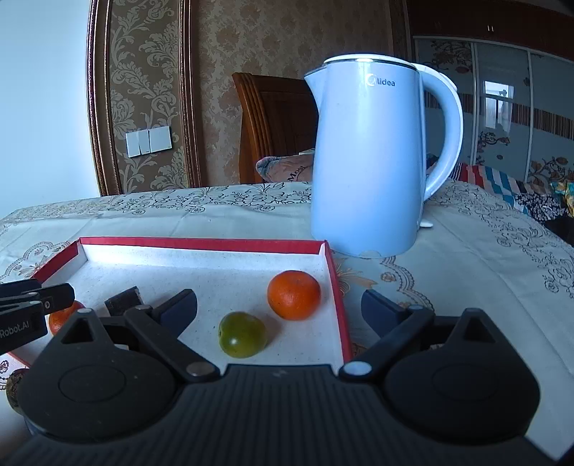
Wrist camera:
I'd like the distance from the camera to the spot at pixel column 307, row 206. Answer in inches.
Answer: 18
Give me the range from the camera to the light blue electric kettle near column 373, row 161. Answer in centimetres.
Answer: 27
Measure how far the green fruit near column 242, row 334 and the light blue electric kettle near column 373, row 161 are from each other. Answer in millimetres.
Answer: 218
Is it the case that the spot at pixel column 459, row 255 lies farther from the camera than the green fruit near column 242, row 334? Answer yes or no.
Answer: yes
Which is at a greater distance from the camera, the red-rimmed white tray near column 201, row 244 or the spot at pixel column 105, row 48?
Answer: spot at pixel column 105, row 48
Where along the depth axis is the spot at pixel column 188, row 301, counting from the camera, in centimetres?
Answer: 12
